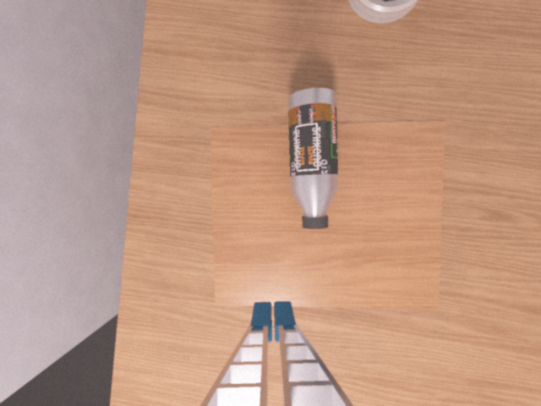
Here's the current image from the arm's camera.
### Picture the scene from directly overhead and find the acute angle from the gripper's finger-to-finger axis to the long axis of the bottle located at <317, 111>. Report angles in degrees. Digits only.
89

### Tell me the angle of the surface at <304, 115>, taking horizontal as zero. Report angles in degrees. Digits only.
23

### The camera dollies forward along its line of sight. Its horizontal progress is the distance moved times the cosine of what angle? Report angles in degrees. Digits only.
85

